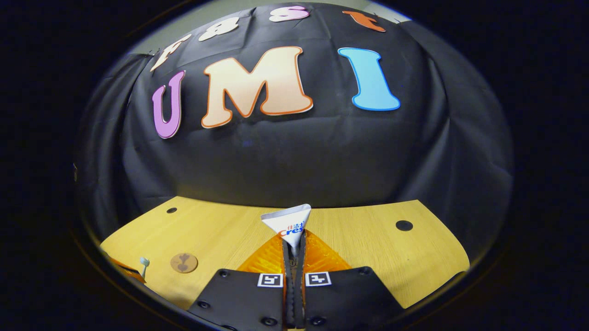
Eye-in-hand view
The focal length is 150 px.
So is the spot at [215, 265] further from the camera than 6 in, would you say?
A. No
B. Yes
B. Yes
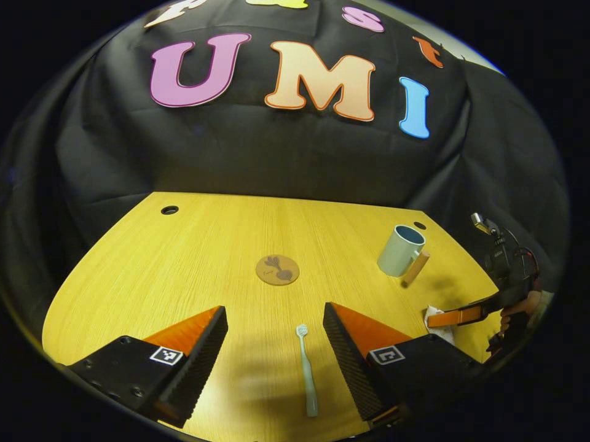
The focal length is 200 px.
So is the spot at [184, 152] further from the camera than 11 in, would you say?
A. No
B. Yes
B. Yes
